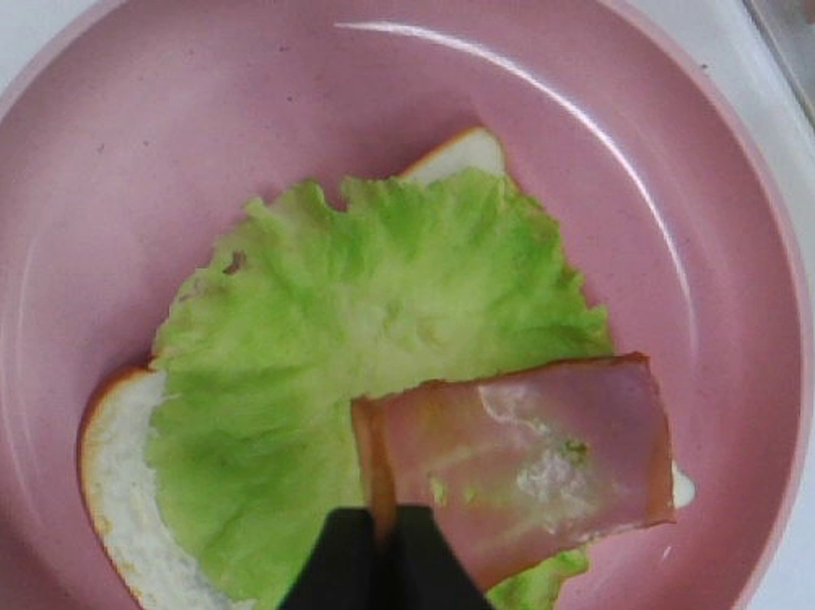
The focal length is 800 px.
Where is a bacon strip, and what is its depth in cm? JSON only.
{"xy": [522, 462], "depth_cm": 16.6}
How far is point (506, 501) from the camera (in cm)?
16.4
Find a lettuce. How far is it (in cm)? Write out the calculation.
Location: (329, 358)
Opposite edges: (158, 485), (533, 199)
Size in the image = √((533 - 158)² + (485 - 199)²) = 472 px
Real size ≈ 11.2 cm
Distance = focal length × real size / size in the image = 800 × 11.2 / 472 = 19.0 cm
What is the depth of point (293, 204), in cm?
18.9
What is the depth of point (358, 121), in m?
0.208
